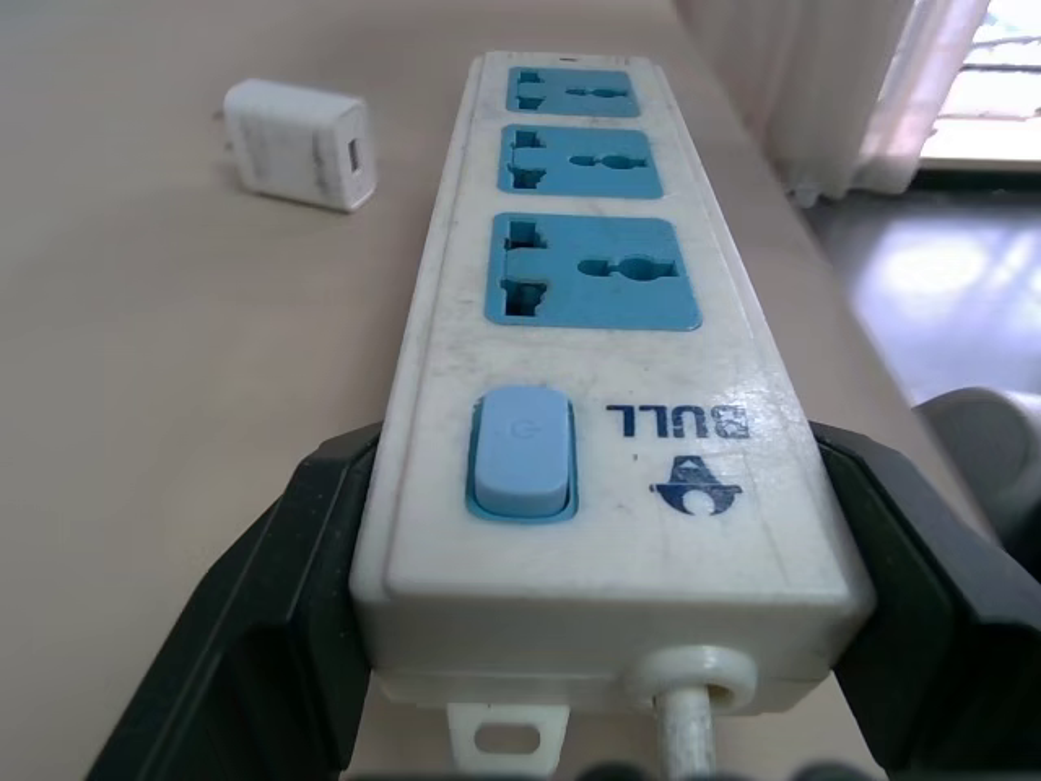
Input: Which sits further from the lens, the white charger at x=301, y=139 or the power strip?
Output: The white charger
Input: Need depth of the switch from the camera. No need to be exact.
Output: Around 3in
